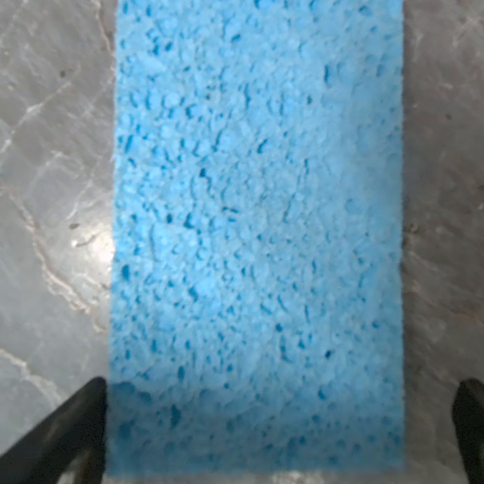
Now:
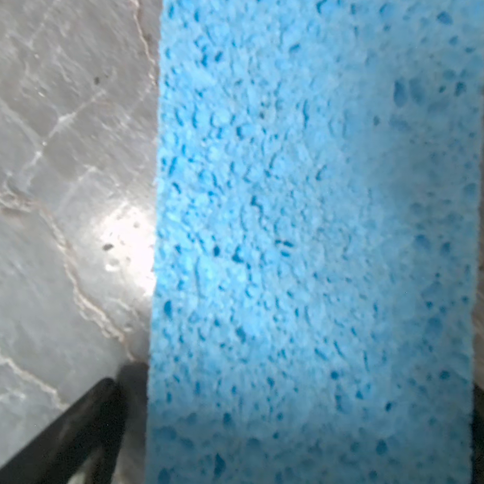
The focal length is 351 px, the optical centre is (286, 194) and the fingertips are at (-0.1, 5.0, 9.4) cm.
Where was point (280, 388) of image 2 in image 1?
[230, 342]
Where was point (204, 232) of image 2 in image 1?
[158, 202]
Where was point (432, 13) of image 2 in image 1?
[354, 6]
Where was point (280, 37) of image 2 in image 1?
[222, 28]
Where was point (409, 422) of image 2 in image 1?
[347, 368]
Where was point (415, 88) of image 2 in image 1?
[342, 70]
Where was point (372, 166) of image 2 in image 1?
[307, 140]
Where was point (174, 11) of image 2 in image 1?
[128, 7]
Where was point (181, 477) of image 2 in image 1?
[140, 429]
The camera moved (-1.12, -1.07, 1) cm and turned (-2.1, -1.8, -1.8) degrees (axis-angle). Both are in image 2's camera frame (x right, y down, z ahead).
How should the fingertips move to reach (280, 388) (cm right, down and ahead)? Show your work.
Match in image 1: (230, 342)
Lens distortion: small
With the camera's turn undone = (230, 342) rotated by (2.1, 1.8, 1.8) degrees = (238, 325)
Shift in y = 325 - 388 = -63 px
Pixels from centre = 325 - 194 = 131 px
Depth = (focal length * move down - pixels from centre * move ahead) / shift = (351 * (-1.07) - 131 * 1) / (-63) = (-375.57 - 131) / (-63) = -506.57 / (-63) = 8.0 cm
Right of the camera ~ -0.1 cm
Down from the camera ~ 4.2 cm
From the fingertips = (right, down, depth) - fingertips = (-0.1, 4.2, 8.0) - (-0.1, 5.0, 9.4) = (0.0, -0.8, -1.4) cm
Between the fingers? maybe
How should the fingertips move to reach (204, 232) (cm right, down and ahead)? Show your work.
Match in image 1: (158, 202)
Lens distortion: small
With the camera's turn undone = (158, 202) rotated by (2.1, 1.8, 1.8) degrees = (170, 185)
Shift in y = 185 - 232 = -47 px
Pixels from centre = 185 - 194 = -9 px
Depth = (focal length * move down - pixels from centre * move ahead) / shift = (351 * (-1.07) - (-9) * 1) / (-47) = (-375.57 - (-9)) / (-47) = -366.57 / (-47) = 7.8 cm
Right of the camera = (x - centre x) * depth / focal length = (204 - 286) * 7.8 / 351 = -1.8 cm
Down from the camera = (y - centre y) * depth / focal length = (232 - 194) * 7.8 / 351 = 0.8 cm
From the fingertips = (right, down, depth) - fingertips = (-1.8, 0.8, 7.8) - (-0.1, 5.0, 9.4) = (-1.7, -4.2, -1.6) cm
Between the fingers? no
